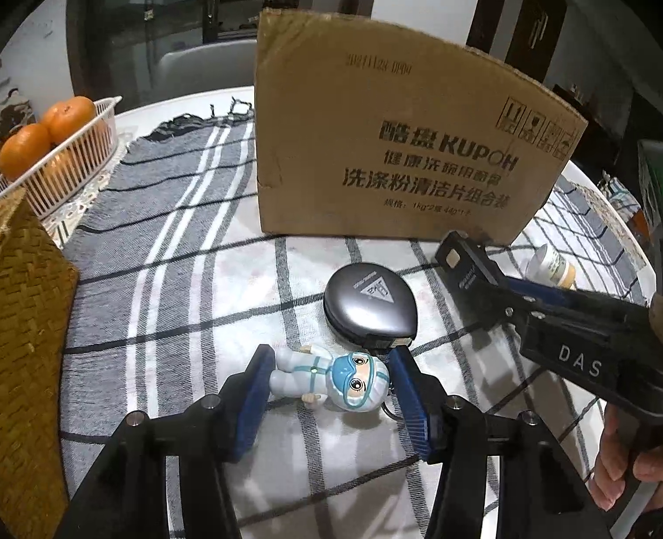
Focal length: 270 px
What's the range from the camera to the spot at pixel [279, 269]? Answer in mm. 178 mm
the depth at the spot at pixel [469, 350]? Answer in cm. 15.7 cm
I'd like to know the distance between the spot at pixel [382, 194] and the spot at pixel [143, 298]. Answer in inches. 6.9 in
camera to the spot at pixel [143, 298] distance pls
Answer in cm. 15.1 cm
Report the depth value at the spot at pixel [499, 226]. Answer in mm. 197 mm
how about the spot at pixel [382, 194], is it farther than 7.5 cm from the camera yes
